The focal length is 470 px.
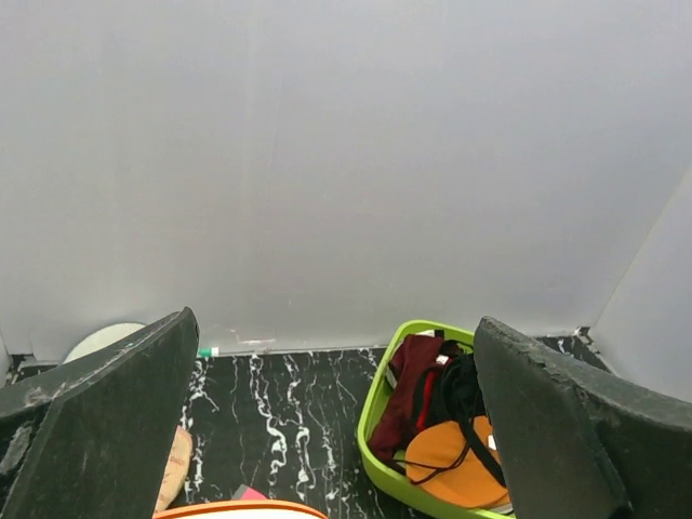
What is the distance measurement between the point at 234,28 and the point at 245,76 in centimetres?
5.9

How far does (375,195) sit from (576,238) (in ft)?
1.45

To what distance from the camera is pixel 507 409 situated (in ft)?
0.38

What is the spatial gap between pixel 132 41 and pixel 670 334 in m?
1.04

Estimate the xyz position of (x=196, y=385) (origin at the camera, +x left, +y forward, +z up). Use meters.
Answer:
(0.247, 0.764, -0.208)

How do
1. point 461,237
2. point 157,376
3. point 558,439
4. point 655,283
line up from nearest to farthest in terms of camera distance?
point 558,439 → point 157,376 → point 461,237 → point 655,283

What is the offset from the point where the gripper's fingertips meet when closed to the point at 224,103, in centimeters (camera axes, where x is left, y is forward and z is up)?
(16.3, 49.1, 23.5)

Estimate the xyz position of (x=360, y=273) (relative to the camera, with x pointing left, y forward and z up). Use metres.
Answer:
(-0.026, 0.850, -0.025)

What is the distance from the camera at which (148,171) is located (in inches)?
26.05

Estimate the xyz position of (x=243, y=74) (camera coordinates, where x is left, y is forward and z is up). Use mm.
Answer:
(137, 625, 249)

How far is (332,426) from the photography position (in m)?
0.74

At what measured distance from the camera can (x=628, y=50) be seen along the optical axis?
0.73 m

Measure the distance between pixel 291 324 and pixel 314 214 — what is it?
23.1cm

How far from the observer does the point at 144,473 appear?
0.11 meters

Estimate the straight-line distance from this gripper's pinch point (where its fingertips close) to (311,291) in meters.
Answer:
0.70

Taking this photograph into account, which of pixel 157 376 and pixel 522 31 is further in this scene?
pixel 522 31

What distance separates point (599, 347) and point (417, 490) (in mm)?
689

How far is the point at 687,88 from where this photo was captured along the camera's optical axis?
79.0 centimetres

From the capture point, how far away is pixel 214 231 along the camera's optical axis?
0.74 meters

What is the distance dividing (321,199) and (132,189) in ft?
0.92

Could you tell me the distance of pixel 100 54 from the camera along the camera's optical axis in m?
0.57

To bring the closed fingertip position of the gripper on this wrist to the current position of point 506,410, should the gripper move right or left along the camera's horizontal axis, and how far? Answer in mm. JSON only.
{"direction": "right", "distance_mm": 44}

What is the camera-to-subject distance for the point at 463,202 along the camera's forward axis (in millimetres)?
820

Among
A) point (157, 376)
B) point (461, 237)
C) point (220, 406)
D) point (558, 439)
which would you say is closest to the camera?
point (558, 439)

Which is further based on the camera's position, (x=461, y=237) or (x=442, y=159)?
(x=461, y=237)

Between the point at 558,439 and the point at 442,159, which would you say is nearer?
the point at 558,439

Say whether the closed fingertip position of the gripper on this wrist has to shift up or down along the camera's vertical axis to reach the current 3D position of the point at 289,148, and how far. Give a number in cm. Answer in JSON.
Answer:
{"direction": "up", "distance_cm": 18.5}
